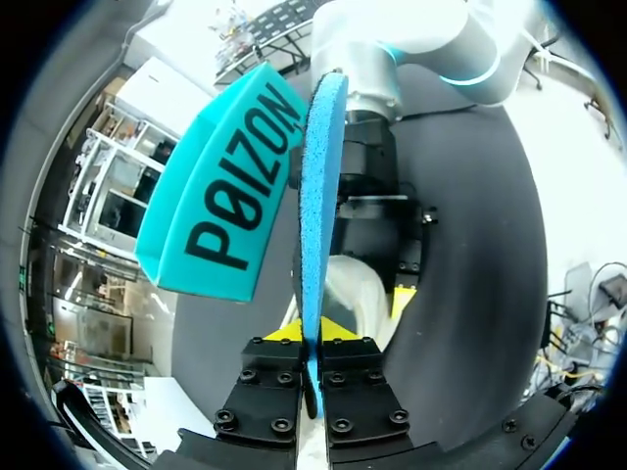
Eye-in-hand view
Prompt: Is the shoe @ (351, 294) or point (230, 201) the nearer one?
[A] the shoe @ (351, 294) [B] point (230, 201)
Response: [A]

Prompt: From this vantage point, how far off is point (267, 191)?
[A] 62 centimeters [B] 123 centimeters [C] 32 centimeters [D] 242 centimeters
Response: [C]

Prompt: farther from camera: point (472, 155) or point (409, 262)?
[A] point (472, 155) [B] point (409, 262)
Response: [A]

Prompt: Can you tell me which is farther away, point (187, 275) or point (358, 329)?
[A] point (187, 275) [B] point (358, 329)
Response: [A]

Prompt: Looking at this photo, what's the depth of point (185, 117)?
[A] 333 centimeters [B] 209 centimeters
Response: [B]

